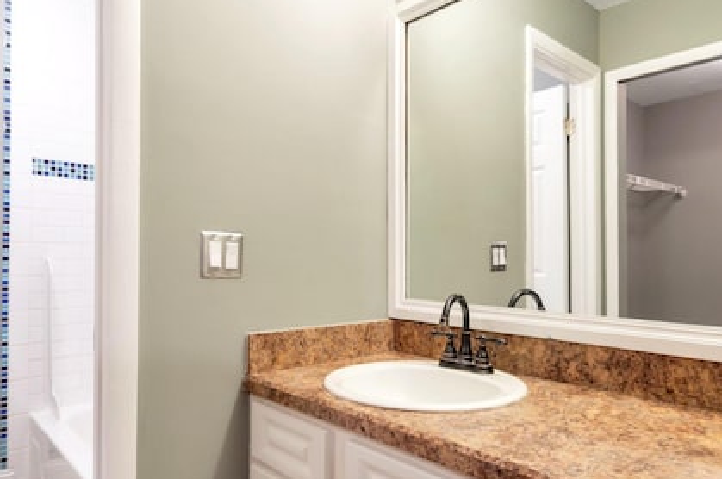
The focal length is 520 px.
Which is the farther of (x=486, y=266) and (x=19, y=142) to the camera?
(x=19, y=142)

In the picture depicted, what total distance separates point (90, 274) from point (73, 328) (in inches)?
10.7

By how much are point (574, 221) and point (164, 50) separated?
1.06 metres

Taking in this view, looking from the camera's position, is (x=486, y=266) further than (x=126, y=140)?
Yes

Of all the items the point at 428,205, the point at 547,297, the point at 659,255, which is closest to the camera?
the point at 659,255

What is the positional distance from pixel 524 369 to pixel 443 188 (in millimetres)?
604

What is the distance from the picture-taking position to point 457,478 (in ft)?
2.72

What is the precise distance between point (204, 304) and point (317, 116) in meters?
0.61

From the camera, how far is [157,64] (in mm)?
1197

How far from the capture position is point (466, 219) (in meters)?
1.59

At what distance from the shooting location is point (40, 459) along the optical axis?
7.61 feet

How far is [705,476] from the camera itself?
70cm

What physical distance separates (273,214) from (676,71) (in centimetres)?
101

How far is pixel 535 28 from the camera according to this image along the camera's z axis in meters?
1.37

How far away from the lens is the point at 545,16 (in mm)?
1335

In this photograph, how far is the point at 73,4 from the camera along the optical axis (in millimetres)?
2643

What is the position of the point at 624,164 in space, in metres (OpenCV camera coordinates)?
(0.61, -0.18, 1.18)

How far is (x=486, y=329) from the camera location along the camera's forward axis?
140cm

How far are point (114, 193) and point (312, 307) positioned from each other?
592 mm

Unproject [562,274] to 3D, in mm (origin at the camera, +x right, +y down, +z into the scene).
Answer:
(510, 88, 1292)

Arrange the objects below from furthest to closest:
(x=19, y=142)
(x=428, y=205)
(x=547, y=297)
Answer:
1. (x=19, y=142)
2. (x=428, y=205)
3. (x=547, y=297)

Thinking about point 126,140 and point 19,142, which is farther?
point 19,142

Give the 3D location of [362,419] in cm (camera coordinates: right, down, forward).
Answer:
(1, 34, 99)
